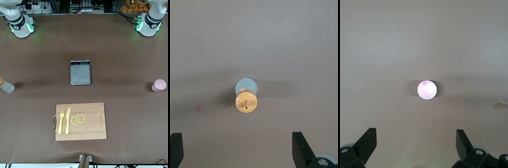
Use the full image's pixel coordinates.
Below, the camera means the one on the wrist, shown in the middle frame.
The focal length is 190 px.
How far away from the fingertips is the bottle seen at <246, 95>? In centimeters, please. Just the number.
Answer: 28.5
